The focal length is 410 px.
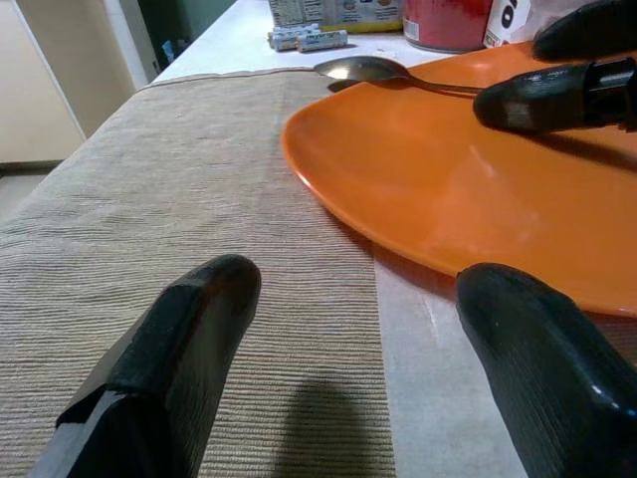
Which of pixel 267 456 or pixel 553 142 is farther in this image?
pixel 553 142

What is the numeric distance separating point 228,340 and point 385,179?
112 mm

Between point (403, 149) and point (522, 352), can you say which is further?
point (403, 149)

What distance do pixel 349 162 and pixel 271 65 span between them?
0.198 m

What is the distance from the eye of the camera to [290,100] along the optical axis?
272 mm

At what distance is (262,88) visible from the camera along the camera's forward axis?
29.5cm

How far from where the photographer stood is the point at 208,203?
18.1 cm

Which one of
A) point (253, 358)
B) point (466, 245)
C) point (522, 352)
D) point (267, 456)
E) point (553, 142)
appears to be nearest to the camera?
point (522, 352)

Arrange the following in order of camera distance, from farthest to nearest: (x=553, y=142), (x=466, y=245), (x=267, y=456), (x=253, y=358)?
1. (x=553, y=142)
2. (x=466, y=245)
3. (x=253, y=358)
4. (x=267, y=456)

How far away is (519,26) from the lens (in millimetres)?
265

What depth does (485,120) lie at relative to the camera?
210 mm

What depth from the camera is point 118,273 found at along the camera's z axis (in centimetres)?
14.8

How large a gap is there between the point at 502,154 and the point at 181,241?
0.153 meters

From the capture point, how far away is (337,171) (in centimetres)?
18.1

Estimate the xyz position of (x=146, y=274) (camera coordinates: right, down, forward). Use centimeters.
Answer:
(-6.5, 1.4, 14.6)

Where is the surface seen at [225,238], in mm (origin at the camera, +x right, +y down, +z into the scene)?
(-39, 1, 161)

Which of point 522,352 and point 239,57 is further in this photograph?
point 239,57

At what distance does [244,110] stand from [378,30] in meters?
0.209

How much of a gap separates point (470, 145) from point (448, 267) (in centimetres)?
9.9

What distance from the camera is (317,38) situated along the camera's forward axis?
1.192 feet

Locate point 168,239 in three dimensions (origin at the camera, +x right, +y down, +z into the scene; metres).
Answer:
(-0.063, 0.001, 0.162)

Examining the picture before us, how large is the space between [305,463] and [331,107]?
18.6 centimetres

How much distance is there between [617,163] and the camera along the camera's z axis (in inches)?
6.98
